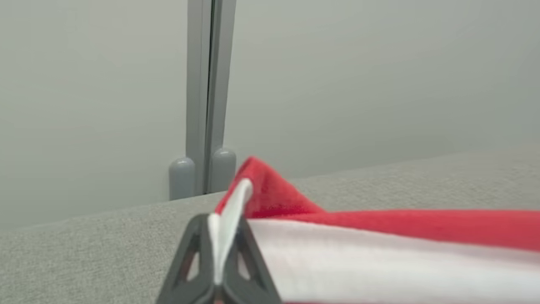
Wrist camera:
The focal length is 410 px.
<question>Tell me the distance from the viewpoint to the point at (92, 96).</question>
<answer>Approximately 19.2 in.</answer>
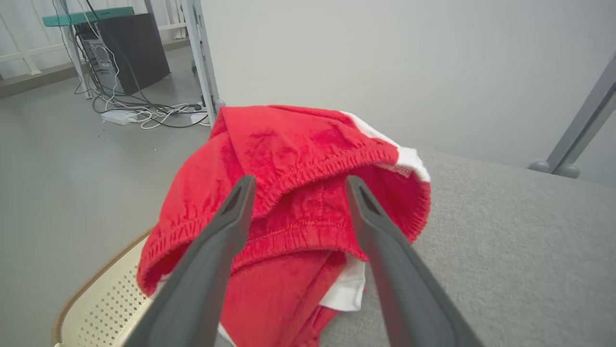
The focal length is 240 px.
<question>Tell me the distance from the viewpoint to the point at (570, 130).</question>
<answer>Approximately 19.2 in.</answer>
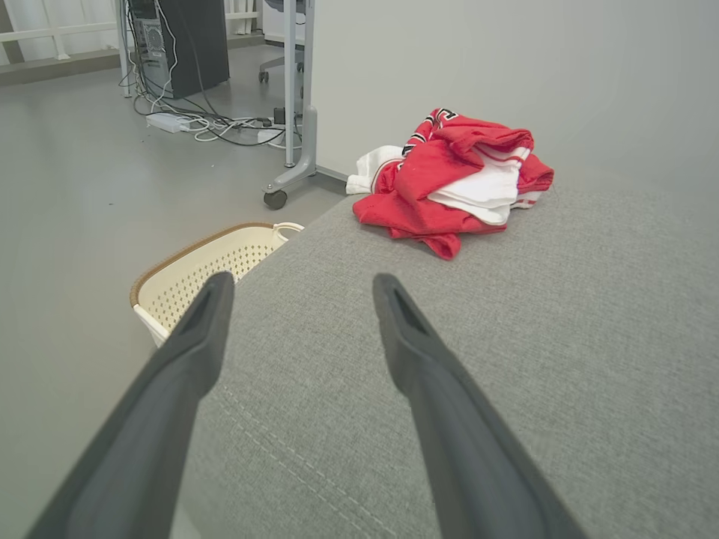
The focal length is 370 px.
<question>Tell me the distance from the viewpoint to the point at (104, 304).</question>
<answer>Approximately 29.7 in.</answer>
